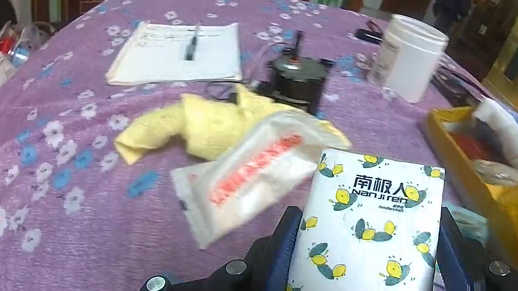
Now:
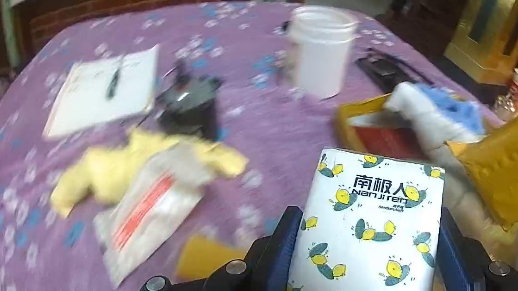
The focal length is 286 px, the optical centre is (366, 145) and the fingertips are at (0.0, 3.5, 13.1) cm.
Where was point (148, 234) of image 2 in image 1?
[254, 195]
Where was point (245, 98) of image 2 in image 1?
[339, 88]
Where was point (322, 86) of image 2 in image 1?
[409, 91]
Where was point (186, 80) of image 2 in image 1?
[294, 55]
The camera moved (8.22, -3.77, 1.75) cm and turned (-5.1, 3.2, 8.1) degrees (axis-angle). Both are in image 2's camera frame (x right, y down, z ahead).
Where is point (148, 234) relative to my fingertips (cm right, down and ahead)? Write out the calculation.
In image 1: (254, 195)
Lens distortion: too large to triangulate
Depth by eye ≈ 16.2 cm
Right of the camera ≈ -16.4 cm
Down from the camera ≈ 6.7 cm
From the fingertips = (right, down, depth) − fingertips = (-16.4, 6.7, 16.2) − (0.0, 3.5, 13.1) = (-16.4, 3.2, 3.1) cm
Would closing now pinch that exact spot? no
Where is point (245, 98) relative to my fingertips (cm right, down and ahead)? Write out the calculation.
In image 1: (339, 88)
Lens distortion: too large to triangulate
Depth by eye ≈ 32.2 cm
Right of the camera ≈ -14.6 cm
Down from the camera ≈ -5.6 cm
From the fingertips = (right, down, depth) − fingertips = (-14.6, -5.6, 32.2) − (0.0, 3.5, 13.1) = (-14.6, -9.1, 19.1) cm
Would closing now pinch that exact spot? no
